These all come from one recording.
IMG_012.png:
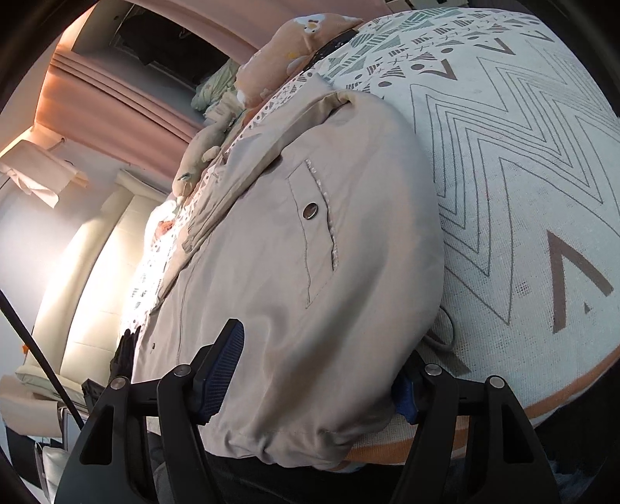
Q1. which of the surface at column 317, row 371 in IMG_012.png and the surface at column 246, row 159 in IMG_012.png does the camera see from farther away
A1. the surface at column 246, row 159 in IMG_012.png

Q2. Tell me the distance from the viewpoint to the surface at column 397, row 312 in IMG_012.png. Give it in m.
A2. approximately 0.087 m

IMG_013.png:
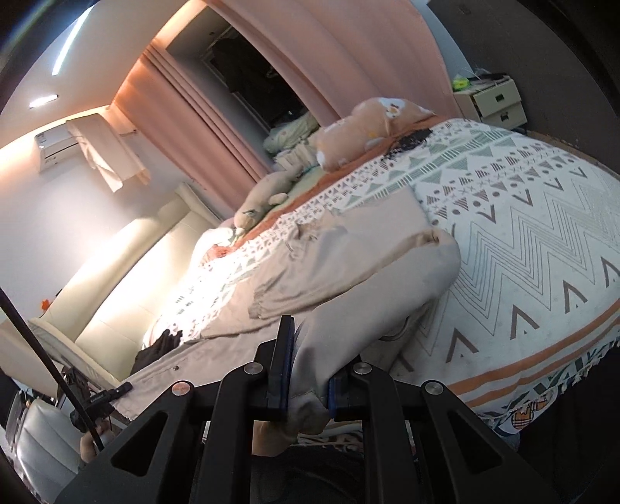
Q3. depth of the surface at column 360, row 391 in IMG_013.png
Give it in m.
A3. approximately 0.070 m

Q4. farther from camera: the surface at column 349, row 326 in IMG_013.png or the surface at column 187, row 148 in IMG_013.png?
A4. the surface at column 187, row 148 in IMG_013.png

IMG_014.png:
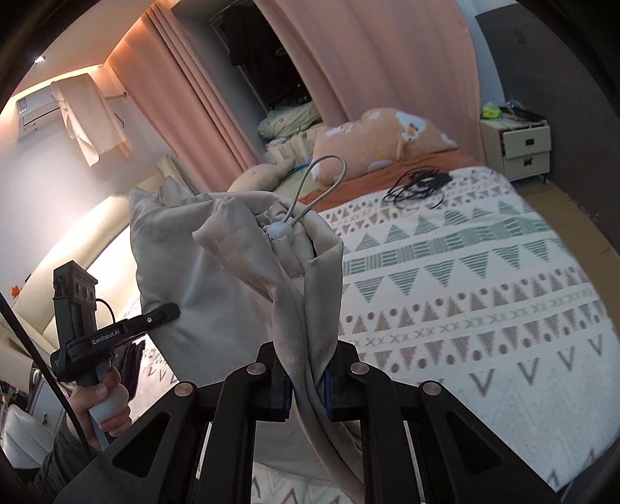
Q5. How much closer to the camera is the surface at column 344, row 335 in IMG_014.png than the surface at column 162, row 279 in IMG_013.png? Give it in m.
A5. 0.958 m

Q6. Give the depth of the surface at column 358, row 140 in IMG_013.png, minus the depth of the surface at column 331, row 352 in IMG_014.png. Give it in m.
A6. 0.949 m

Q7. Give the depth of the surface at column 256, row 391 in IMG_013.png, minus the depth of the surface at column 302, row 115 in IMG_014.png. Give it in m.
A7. -1.439 m

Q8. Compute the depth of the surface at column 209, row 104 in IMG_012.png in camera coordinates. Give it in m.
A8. approximately 1.361 m

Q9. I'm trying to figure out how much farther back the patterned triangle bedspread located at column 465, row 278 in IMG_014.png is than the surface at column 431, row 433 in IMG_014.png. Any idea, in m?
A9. approximately 0.299 m

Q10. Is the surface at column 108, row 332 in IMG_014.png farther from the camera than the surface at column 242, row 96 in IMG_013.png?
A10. nope

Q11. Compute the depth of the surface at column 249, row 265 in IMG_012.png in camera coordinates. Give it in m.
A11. approximately 0.235 m

